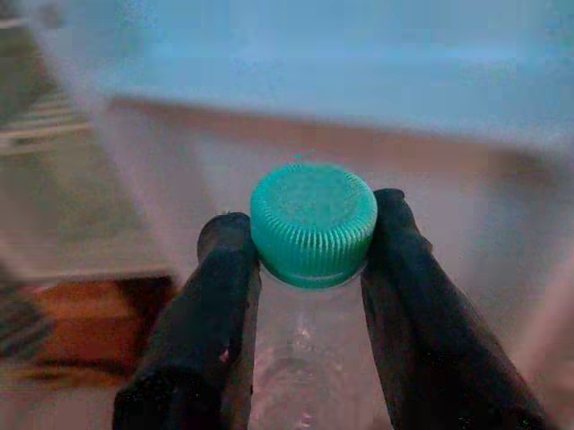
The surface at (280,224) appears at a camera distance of 7.9 centimetres.
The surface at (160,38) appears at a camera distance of 28.3 centimetres.
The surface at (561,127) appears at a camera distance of 13.5 centimetres.
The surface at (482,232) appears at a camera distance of 22.4 centimetres.
